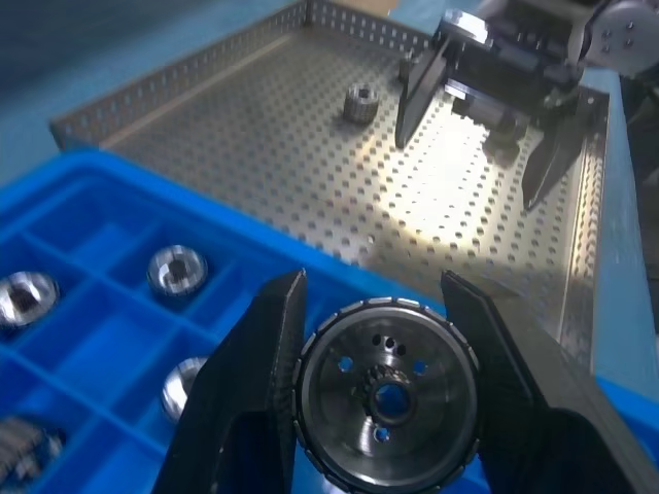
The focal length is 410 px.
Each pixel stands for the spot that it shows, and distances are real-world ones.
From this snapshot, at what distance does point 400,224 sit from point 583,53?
162 millimetres

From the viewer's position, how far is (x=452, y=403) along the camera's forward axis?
0.239ft

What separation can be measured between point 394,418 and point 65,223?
0.799 feet

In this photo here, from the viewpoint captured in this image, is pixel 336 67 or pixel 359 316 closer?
pixel 359 316

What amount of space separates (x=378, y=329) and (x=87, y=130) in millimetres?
342

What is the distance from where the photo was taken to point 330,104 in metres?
0.43

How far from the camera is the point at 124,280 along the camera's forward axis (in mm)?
231

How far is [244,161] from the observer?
1.158 ft

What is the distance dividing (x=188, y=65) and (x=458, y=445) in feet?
1.39

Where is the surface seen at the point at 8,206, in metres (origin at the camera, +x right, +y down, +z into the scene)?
(-0.175, -0.025, 0.214)

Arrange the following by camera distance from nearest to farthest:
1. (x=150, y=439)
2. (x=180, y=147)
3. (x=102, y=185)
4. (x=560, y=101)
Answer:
(x=150, y=439) < (x=560, y=101) < (x=102, y=185) < (x=180, y=147)

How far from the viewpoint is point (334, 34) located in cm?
53.9

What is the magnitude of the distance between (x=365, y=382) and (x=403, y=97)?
16.8 cm

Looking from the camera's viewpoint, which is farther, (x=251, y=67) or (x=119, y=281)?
(x=251, y=67)

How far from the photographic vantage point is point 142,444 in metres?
0.17

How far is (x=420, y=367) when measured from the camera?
0.254ft

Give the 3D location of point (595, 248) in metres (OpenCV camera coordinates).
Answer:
(0.193, -0.003, 0.293)

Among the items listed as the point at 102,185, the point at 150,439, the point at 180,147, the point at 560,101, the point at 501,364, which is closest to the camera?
the point at 501,364

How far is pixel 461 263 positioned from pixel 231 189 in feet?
0.63

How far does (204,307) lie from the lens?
22.0 centimetres

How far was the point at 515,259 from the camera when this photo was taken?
1.032 feet

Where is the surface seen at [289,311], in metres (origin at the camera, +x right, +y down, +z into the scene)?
(-0.008, 0.012, 0.078)
